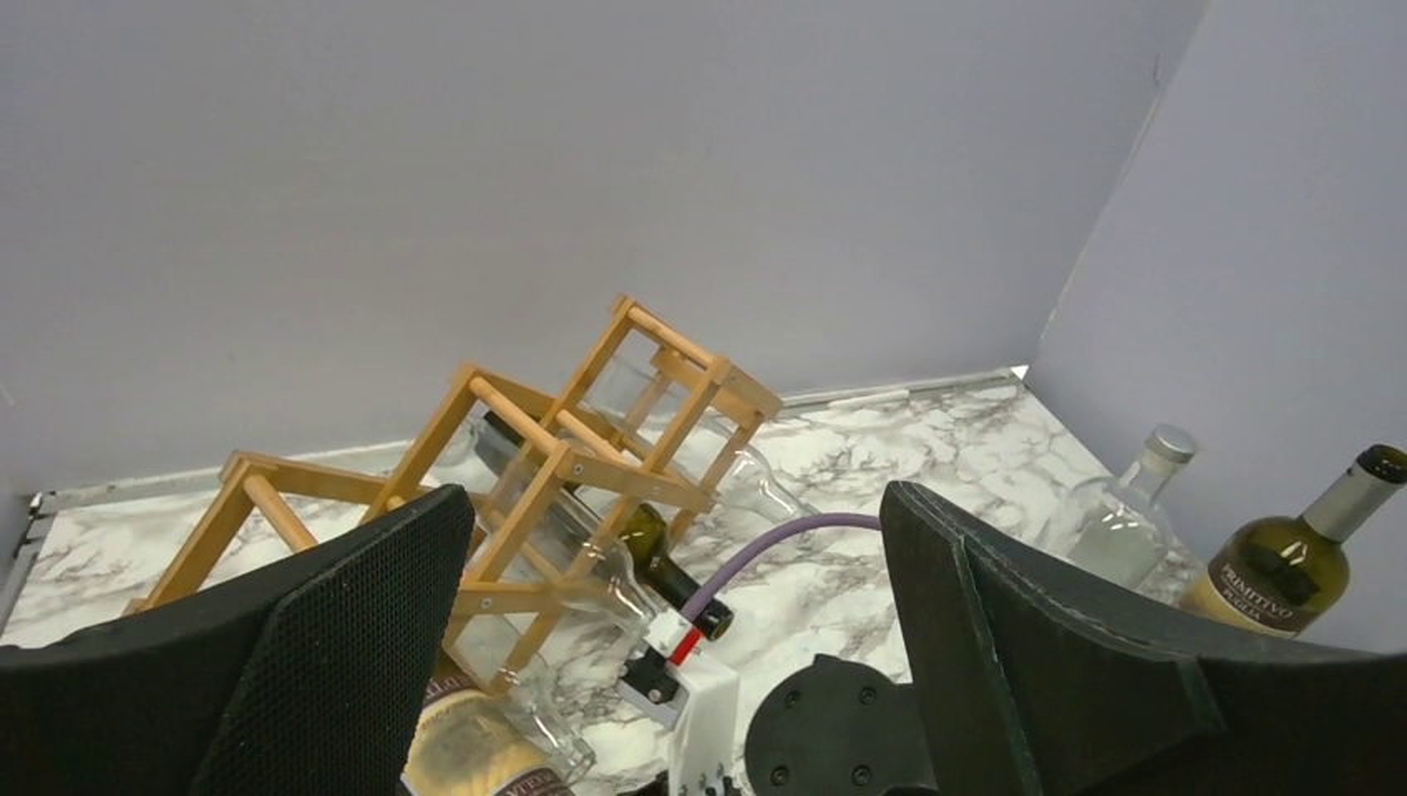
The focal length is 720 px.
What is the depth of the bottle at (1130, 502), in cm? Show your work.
Actual span ≈ 7.4 cm
Edge pixels: (1099, 477), (1172, 535)
Span in pixels = sqrt((1172 - 1099)^2 + (535 - 477)^2) = 93 px
Distance = focal length * actual span / span in pixels = 720 * 7.4 / 93 = 57.3 cm
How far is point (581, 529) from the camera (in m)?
0.533
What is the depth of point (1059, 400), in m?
0.999
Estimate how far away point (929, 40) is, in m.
0.673
